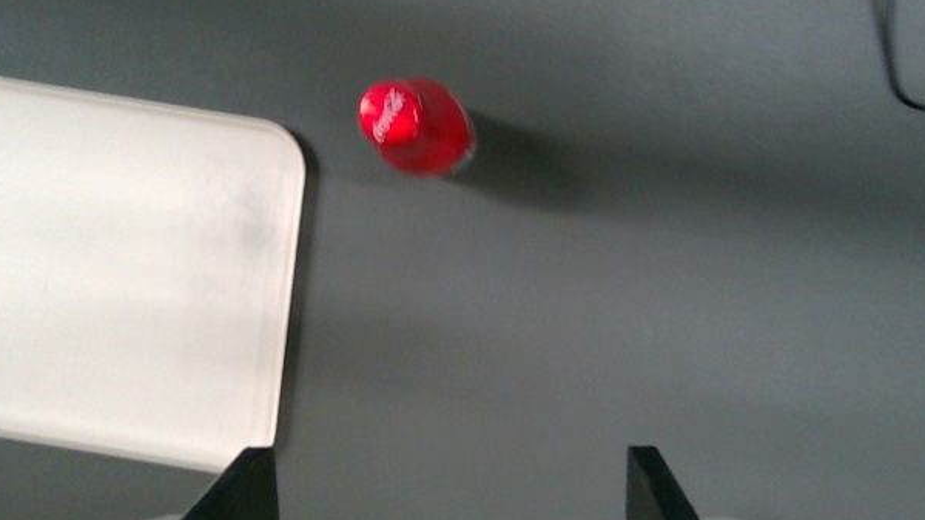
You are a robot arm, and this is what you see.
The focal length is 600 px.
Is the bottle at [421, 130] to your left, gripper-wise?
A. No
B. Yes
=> B.
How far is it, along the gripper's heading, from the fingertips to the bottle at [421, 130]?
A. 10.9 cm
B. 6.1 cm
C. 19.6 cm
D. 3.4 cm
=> A.
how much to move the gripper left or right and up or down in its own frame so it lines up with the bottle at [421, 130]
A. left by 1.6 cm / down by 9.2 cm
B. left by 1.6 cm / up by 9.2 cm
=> B.
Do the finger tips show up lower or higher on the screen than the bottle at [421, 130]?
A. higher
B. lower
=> B.
